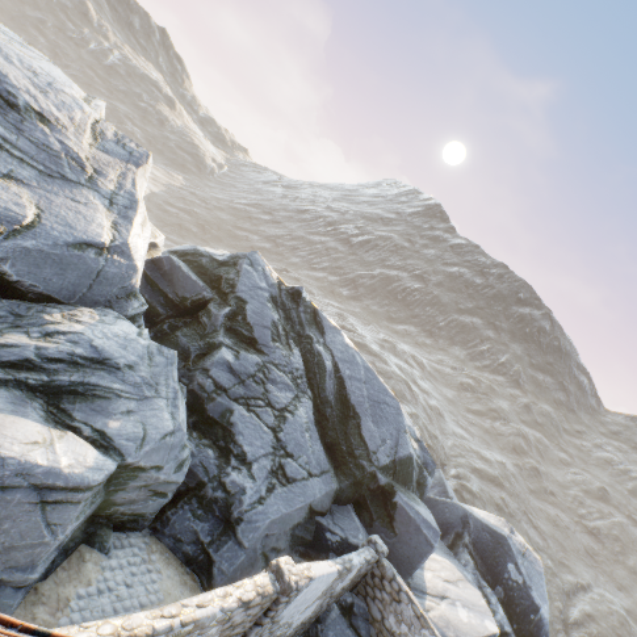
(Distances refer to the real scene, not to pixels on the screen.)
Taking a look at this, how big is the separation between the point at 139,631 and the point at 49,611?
13.0 feet

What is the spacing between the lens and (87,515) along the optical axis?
9.89 m

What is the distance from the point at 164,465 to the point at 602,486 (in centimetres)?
6921

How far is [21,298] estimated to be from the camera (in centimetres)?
1154

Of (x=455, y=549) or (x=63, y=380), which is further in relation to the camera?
(x=455, y=549)

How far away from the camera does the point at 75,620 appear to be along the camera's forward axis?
9.20 meters

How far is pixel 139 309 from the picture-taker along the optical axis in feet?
47.9

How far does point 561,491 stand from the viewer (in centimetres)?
5534

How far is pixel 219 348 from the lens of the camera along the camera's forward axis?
613 inches

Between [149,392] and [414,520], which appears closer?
[149,392]

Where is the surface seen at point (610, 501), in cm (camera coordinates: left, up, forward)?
(-4102, -2541, 5871)

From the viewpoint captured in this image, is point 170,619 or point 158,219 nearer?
point 170,619

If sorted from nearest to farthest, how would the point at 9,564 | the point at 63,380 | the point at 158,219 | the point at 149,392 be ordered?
the point at 9,564 → the point at 63,380 → the point at 149,392 → the point at 158,219

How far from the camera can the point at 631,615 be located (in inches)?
1584

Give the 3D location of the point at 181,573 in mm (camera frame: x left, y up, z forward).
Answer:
(3593, -6758, 12133)

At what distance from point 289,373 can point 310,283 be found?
60836mm

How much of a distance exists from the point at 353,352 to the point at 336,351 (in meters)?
1.15

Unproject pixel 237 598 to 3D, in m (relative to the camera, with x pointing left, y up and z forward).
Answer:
(1.44, -5.05, 8.23)

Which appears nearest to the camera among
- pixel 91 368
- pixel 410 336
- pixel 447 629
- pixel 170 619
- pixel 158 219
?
pixel 170 619

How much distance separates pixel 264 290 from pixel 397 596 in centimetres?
1204

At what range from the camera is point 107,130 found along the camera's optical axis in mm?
16663

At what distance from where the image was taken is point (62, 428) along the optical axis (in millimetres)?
9650

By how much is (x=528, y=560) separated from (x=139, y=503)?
64.1 ft
